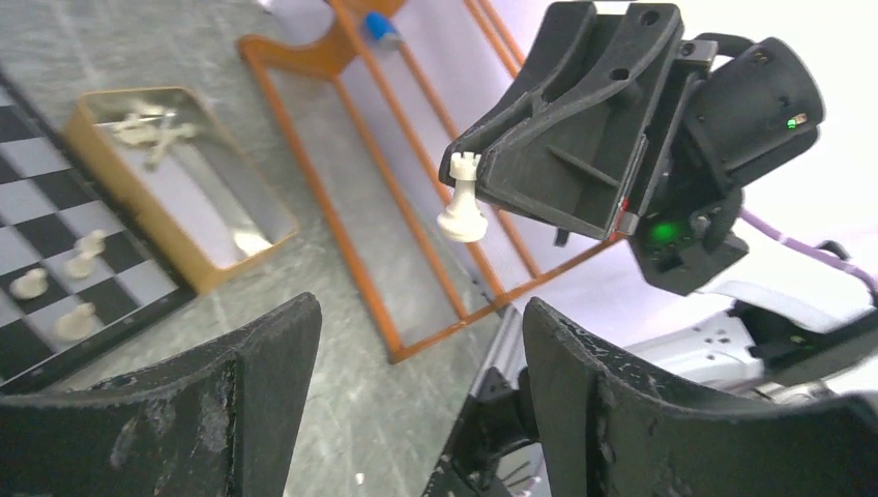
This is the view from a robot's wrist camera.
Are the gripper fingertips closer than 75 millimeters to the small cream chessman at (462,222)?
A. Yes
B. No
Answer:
A.
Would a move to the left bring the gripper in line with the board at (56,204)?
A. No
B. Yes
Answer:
B.
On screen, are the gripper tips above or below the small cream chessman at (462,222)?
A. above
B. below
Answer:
B.
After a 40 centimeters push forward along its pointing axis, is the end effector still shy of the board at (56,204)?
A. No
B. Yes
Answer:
A.
